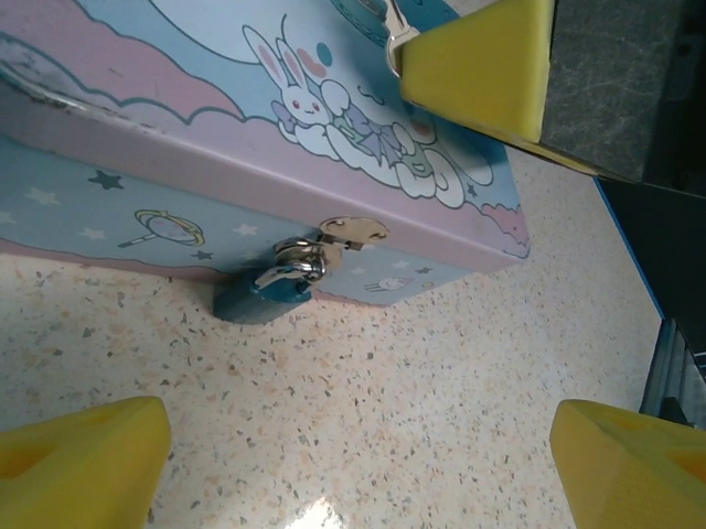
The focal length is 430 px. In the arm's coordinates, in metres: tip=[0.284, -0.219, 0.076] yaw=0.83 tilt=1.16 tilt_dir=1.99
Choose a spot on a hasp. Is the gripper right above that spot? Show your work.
Hasp: at (353, 231)
Going straight down, the gripper lands at: (219, 447)
Offset right in the picture ≈ 0.000 m
Offset up in the picture ≈ 0.050 m
Picture right, in the arm's axes = (cos(yaw), sin(yaw)) = (cos(0.83), sin(0.83)) = (0.675, 0.738)
Picture up, in the arm's axes = (-sin(yaw), cos(yaw)) = (-0.738, 0.675)
Move = offset right · picture right + offset up · picture up = 0.000 · (0.675, 0.738) + 0.050 · (-0.738, 0.675) = (-0.037, 0.034) m
Goal = tip + move = (0.284, -0.219) + (-0.037, 0.034) = (0.247, -0.185) m
Length of the move = √((-0.037)² + 0.034²) = 0.050 m
Lined up (within 0.02 m)? 0.050 ≥ 0.02, so no
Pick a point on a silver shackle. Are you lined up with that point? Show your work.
Silver shackle: at (297, 266)
Going straight down, the gripper lands at: (219, 447)
Offset right in the picture ≈ -0.004 m
Offset up in the picture ≈ 0.047 m
Picture right, in the arm's axes = (cos(yaw), sin(yaw)) = (cos(0.83), sin(0.83)) = (0.675, 0.738)
Picture up, in the arm's axes = (-sin(yaw), cos(yaw)) = (-0.738, 0.675)
Move = offset right · picture right + offset up · picture up = -0.004 · (0.675, 0.738) + 0.047 · (-0.738, 0.675) = (-0.037, 0.029) m
Goal = tip + move = (0.284, -0.219) + (-0.037, 0.029) = (0.247, -0.190) m
Length of the move = √((-0.037)² + 0.029²) = 0.047 m
Lined up (within 0.02 m)? 0.047 ≥ 0.02, so no
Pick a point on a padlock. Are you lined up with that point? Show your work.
Padlock: at (266, 298)
Going straight down, the gripper lands at: (219, 447)
Offset right in the picture ≈ -0.005 m (measured in the arm's xy plane; from this camera angle, the point appears right of the landing spot)
Offset up in the picture ≈ 0.041 m
Picture right, in the arm's axes = (cos(yaw), sin(yaw)) = (cos(0.83), sin(0.83)) = (0.675, 0.738)
Picture up, in the arm's axes = (-sin(yaw), cos(yaw)) = (-0.738, 0.675)
Move = offset right · picture right + offset up · picture up = -0.005 · (0.675, 0.738) + 0.041 · (-0.738, 0.675) = (-0.034, 0.024) m
Goal = tip + move = (0.284, -0.219) + (-0.034, 0.024) = (0.250, -0.195) m
Length of the move = √((-0.034)² + 0.024²) = 0.042 m
Lined up (within 0.02 m)? 0.042 ≥ 0.02, so no
